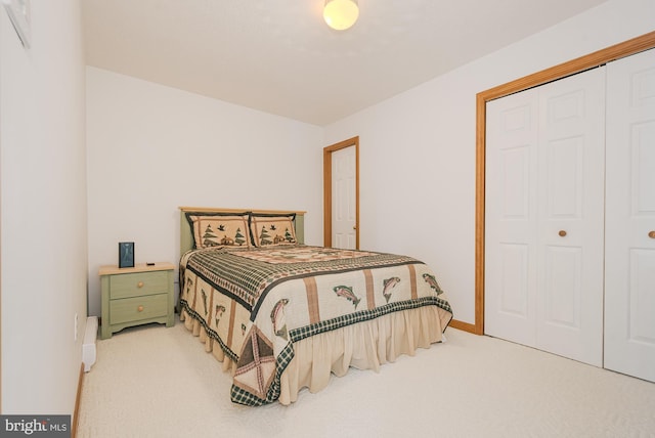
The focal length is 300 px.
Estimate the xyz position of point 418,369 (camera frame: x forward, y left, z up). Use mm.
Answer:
(1985, -598, -997)

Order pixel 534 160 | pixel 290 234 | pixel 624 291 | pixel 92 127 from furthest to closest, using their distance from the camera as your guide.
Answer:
pixel 290 234 > pixel 92 127 > pixel 534 160 > pixel 624 291

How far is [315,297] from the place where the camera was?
178 centimetres

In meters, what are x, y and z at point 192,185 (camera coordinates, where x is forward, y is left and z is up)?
(3.46, 1.55, 0.38)

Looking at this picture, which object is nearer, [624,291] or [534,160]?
[624,291]

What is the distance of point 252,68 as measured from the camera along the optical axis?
2.87 m

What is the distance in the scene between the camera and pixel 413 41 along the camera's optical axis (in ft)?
8.01

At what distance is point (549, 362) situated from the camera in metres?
2.12

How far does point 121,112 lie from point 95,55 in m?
0.52

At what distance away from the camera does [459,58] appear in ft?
8.87

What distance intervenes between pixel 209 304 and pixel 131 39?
2217 millimetres

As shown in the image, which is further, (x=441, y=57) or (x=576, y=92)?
(x=441, y=57)

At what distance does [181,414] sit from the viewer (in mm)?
1509

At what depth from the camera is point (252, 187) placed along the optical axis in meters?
3.93

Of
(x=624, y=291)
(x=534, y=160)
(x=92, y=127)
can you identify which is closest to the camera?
(x=624, y=291)

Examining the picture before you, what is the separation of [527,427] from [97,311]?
3.47 metres

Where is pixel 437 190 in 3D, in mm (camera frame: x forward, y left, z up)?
(3043, -1114, 285)

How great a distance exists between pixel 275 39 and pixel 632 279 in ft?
9.95

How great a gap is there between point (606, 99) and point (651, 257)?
41.7 inches

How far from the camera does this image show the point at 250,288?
1777 millimetres

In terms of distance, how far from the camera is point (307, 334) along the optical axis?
171 cm

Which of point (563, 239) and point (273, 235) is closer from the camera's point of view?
point (563, 239)

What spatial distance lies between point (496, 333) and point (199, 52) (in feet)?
11.6
